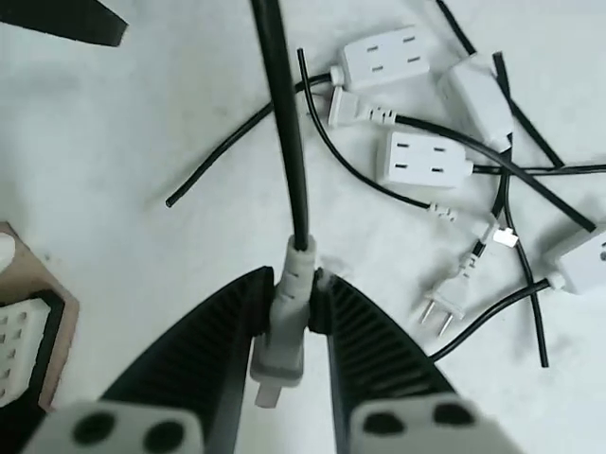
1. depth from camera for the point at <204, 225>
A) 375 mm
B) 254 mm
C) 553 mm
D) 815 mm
B
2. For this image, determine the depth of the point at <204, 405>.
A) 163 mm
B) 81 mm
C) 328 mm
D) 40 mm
B
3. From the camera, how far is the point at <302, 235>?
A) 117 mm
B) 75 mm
A
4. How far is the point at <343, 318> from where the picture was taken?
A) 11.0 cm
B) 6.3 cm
A
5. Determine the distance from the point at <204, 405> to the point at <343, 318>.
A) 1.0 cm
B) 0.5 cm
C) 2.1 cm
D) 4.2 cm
D
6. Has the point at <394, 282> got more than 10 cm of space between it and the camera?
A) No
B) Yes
B
